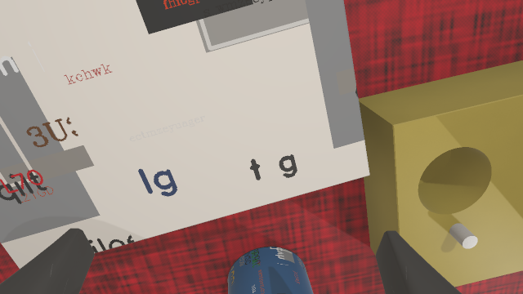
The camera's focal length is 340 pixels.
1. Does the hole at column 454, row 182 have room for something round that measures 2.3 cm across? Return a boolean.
true
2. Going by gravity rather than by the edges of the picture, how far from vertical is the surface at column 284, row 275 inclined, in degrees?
about 0°
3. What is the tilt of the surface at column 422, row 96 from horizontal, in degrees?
about 90°
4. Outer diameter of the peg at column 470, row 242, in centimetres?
about 1.0 cm
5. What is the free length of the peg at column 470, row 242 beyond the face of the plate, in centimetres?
about 1.3 cm
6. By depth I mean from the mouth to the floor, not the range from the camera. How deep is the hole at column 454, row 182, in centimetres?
about 3.9 cm
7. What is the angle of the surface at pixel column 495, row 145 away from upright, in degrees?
about 90°
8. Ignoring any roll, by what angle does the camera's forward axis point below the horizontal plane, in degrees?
about 67°
